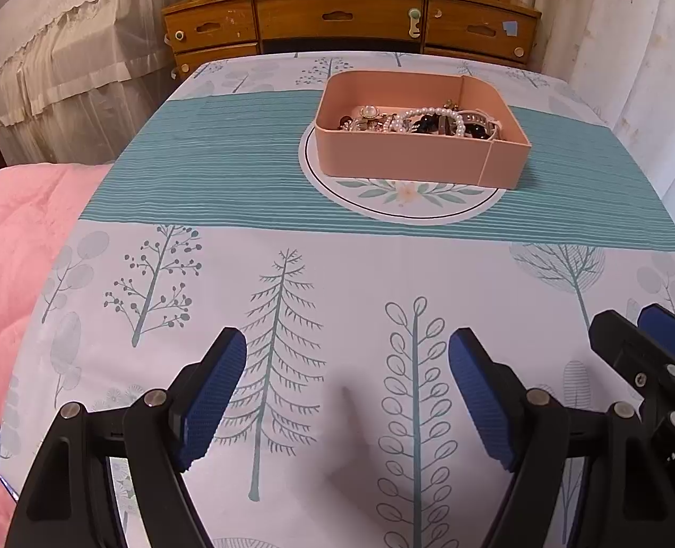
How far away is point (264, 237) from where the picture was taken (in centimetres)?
23.5

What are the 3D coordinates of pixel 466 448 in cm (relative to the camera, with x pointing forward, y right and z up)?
(15.1, 6.8, -9.7)

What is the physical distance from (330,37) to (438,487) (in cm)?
102.3

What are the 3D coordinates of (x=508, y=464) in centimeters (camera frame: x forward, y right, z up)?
(6.2, 4.1, -4.8)

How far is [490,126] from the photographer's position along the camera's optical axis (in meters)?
0.253

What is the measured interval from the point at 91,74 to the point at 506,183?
4.456ft

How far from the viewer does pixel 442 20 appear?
2.196 feet

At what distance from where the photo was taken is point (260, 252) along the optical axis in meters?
0.227

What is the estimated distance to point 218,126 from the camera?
32.6 cm

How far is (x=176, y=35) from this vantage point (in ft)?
2.513

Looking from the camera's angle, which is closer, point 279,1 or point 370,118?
point 370,118

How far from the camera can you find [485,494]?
5.28 inches

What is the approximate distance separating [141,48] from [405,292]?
1.220m

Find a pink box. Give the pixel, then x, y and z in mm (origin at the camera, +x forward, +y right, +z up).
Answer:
(421, 156), at (239, 66, 92)

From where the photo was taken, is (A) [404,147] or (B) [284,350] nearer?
(B) [284,350]

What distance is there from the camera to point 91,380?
17.4cm

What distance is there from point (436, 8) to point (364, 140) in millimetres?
783

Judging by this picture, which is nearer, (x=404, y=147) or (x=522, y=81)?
(x=404, y=147)

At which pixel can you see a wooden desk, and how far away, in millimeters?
(352, 21), 720 millimeters
